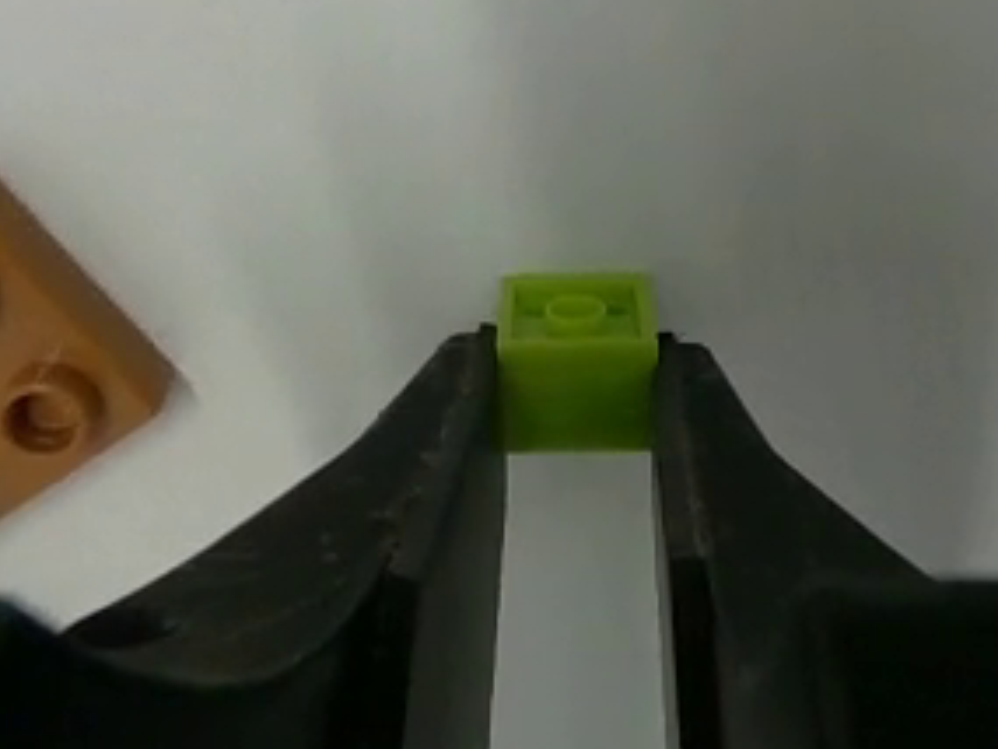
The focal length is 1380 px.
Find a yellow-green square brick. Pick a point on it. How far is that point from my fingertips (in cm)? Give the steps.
Where the fingertips would meet: at (580, 375), depth: about 14.9 cm
Yellow-green square brick: at (579, 341), depth: about 13.7 cm
Ahead = object depth - fingertip depth = 13.7 - 14.9 = -1.2 cm
Right of the fingertips: about 0.0 cm
Down from the fingertips: about -0.5 cm
Straight-line distance = sqrt(ahead^2 + right^2 + down^2) = sqrt((-1.2)^2 + 0.0^2 + (-0.5)^2) = 1.3 cm
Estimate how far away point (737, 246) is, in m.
0.153
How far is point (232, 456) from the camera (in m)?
0.155
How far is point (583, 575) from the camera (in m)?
0.167
